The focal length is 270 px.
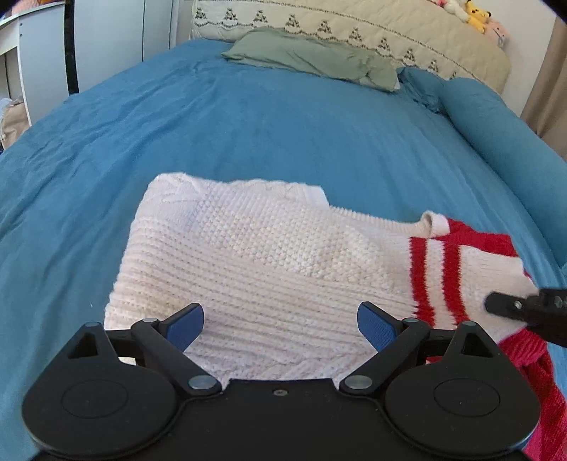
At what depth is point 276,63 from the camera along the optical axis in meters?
0.768

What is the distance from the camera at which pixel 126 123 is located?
0.361 metres

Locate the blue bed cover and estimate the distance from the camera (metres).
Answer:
(266, 124), 0.435 metres

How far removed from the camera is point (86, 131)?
0.330m

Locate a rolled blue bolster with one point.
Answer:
(496, 128)

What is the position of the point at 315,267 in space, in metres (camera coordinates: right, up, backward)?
(0.026, -0.018, -0.208)

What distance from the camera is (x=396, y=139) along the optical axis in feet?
1.706

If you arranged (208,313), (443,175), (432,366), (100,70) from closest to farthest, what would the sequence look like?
(432,366) < (208,313) < (443,175) < (100,70)

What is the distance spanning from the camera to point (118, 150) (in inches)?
12.28

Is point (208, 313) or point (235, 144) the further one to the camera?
point (235, 144)

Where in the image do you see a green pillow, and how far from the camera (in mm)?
(312,57), 781 mm

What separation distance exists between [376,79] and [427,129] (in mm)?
333

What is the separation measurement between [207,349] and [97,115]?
1.593 feet

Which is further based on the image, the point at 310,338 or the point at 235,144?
the point at 235,144

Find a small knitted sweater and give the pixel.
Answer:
(269, 262)

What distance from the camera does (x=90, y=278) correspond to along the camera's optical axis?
7.52 inches

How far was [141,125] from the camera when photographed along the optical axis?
14.31 inches

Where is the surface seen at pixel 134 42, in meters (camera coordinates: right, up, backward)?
(-0.646, 0.890, -0.755)

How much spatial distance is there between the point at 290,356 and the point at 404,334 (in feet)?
0.330

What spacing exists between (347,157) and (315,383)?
1.336 feet

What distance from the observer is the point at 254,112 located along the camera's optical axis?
1.504 feet
